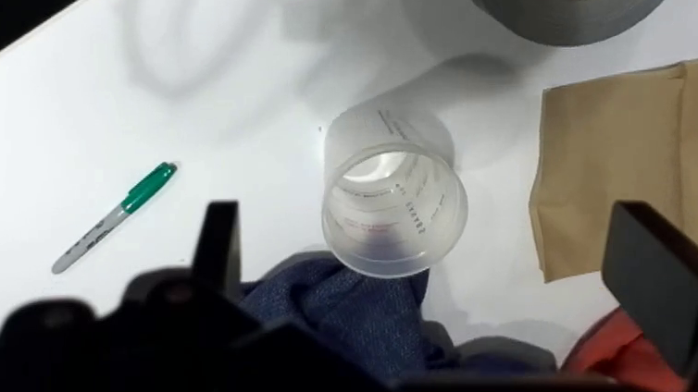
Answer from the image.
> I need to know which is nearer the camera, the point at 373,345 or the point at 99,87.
the point at 99,87
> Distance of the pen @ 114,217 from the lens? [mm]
534 millimeters
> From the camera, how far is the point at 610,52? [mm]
539 millimeters
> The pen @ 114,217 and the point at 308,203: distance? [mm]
157 millimeters
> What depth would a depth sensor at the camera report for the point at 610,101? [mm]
559 millimeters
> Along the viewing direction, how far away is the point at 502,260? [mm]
614 millimeters
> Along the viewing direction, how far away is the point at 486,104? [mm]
542 millimeters
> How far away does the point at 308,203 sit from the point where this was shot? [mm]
558 millimeters
